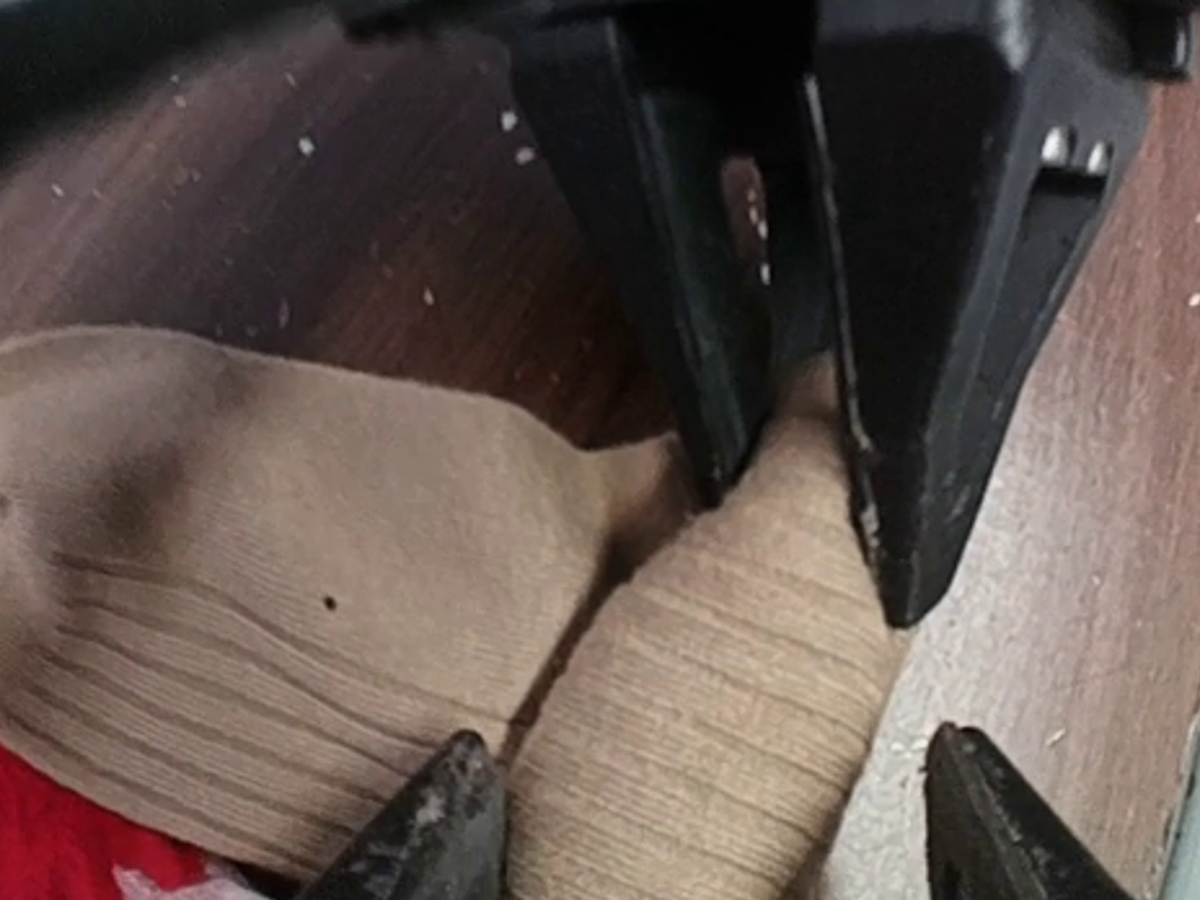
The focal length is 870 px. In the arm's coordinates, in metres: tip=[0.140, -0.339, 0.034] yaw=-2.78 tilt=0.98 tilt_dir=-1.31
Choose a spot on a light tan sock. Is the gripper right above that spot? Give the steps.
Light tan sock: at (691, 761)
Spot straight below the gripper: (714, 772)
Gap right in the picture ≈ -0.004 m
Gap up in the picture ≈ 0.001 m
Picture right, in the arm's axes = (cos(yaw), sin(yaw)) = (cos(-2.78), sin(-2.78)) = (-0.935, -0.354)
Picture up, in the arm's axes = (-sin(yaw), cos(yaw)) = (0.354, -0.935)
Move = gap right × picture right + gap up × picture up = -0.004 × (-0.935, -0.354) + 0.001 × (0.354, -0.935) = (0.004, 0.000) m
New position = tip + move = (0.140, -0.339) + (0.004, 0.000) = (0.144, -0.339) m
Length of the move = √(0.004² + 0.000²) = 0.004 m
Lined up (within 0.02 m)? 0.004 < 0.02, so yes
